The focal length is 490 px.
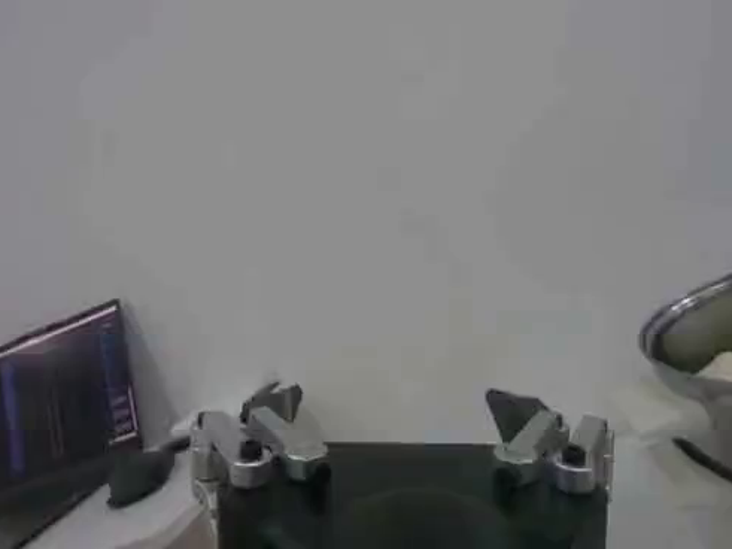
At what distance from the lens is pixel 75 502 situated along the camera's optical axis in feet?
2.12

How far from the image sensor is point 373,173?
71.8cm

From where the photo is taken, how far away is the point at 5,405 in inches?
35.32

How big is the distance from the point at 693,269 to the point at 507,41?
1.259 ft

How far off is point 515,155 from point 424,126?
0.434 feet

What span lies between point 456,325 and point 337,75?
40.3 centimetres

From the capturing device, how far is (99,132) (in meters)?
0.83

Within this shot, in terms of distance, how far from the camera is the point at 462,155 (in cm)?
68.1

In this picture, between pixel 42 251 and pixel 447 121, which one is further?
pixel 42 251

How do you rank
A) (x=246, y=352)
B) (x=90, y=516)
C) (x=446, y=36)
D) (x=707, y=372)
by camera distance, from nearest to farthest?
(x=707, y=372) < (x=90, y=516) < (x=446, y=36) < (x=246, y=352)

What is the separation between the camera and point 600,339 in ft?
2.21

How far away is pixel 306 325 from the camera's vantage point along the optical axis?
2.570 ft

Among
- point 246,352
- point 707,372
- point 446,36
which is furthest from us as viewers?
point 246,352

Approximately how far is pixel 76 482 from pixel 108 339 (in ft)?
0.75

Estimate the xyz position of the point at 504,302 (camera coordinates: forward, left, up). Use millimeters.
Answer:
(698, -198, -39)

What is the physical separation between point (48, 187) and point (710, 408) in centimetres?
98.4

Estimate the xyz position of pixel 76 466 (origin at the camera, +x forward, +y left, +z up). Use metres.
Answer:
(0.840, 0.493, -0.327)

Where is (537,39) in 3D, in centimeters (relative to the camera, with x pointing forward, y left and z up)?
(63.3, -22.4, 30.6)

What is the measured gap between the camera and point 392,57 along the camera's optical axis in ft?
2.25

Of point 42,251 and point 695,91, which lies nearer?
point 695,91

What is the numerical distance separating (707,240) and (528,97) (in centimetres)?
29.3

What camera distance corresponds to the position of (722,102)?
58.4cm

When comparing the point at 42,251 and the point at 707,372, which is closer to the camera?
the point at 707,372
